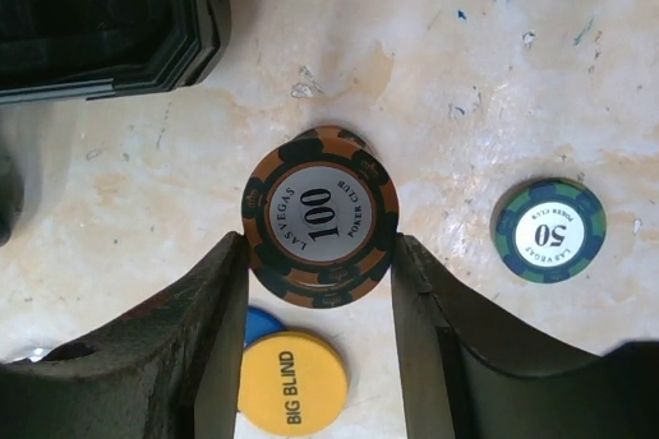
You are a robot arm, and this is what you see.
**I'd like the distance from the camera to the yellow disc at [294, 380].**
Somewhere near 22.6 cm.

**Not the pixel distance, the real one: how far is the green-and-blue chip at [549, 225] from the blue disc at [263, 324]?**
approx 12.0 cm

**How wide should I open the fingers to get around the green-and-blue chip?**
About 4.1 cm.

